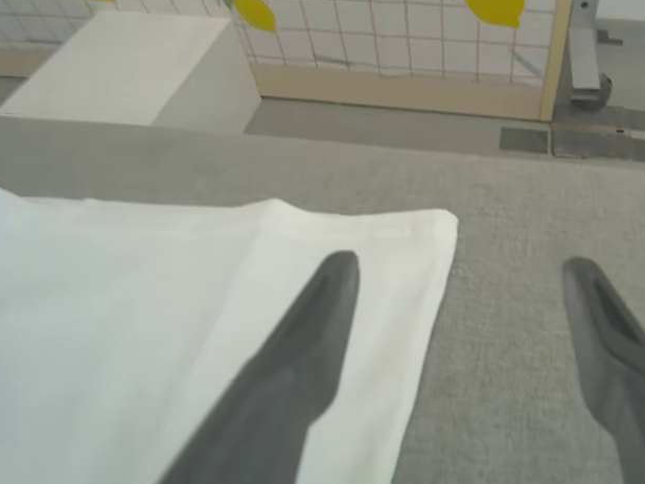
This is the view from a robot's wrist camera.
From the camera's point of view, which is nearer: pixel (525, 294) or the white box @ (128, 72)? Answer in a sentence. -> Pixel (525, 294) is closer.
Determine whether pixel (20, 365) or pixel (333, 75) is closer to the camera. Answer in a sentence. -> Pixel (20, 365) is nearer.
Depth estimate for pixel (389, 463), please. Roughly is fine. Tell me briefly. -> 16 cm or so.
